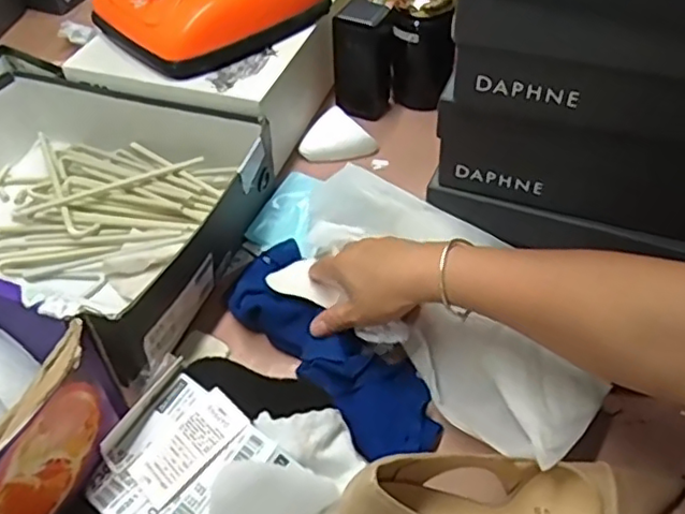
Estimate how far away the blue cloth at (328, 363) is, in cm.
55.9
